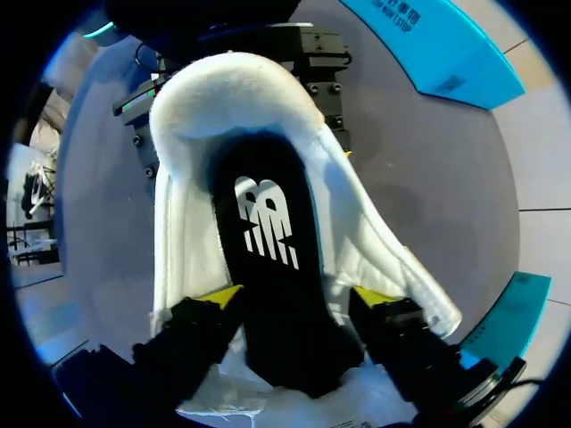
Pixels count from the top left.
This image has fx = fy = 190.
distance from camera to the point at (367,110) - 16 centimetres.
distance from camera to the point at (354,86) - 16 centimetres.
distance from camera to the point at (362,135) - 16 centimetres.
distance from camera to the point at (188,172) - 6 centimetres.
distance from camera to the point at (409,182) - 16 centimetres.
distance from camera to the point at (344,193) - 7 centimetres.
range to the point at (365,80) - 16 centimetres.
